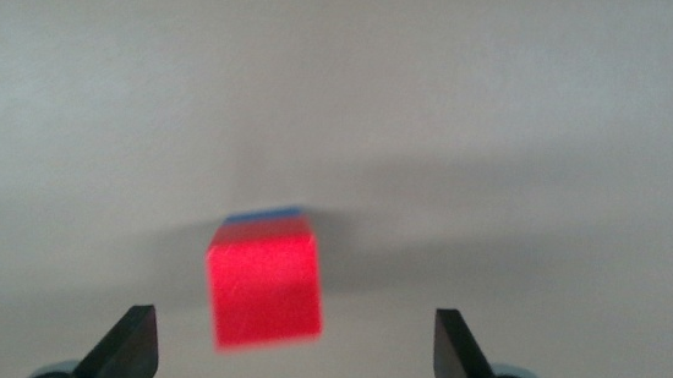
* **the red block @ 262,259 in-plane gripper correction:** 2.1 cm to the left; 0.1 cm up
* **the red block @ 262,259 depth along approach from the fingertips:** 5.9 cm
